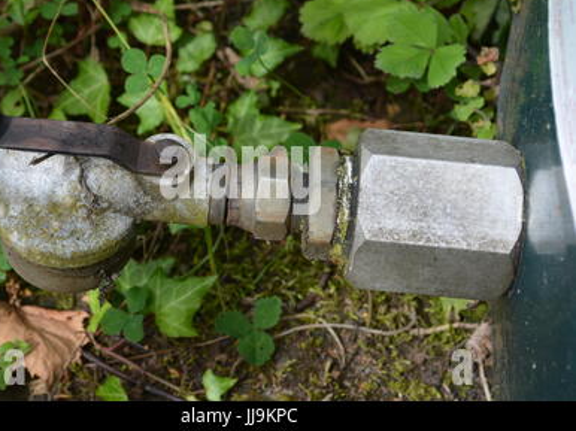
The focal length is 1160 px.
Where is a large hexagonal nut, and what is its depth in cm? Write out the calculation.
Pixel: (436, 215)
Edges: (354, 202), (521, 230)
Size in the image = √((521 − 354)² + (230 − 202)²) = 169 px
True size ≈ 5.6 cm
Distance from the camera = focal length × true size ÷ size in the image = 1160 × 5.6 ÷ 169 = 38.4 cm
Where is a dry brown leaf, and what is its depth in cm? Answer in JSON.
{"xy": [41, 337], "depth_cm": 46.0}
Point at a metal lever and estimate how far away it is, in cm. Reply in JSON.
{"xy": [76, 140], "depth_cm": 37.2}
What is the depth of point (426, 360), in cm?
45.8
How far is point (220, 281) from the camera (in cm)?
47.1
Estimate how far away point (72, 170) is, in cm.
38.0
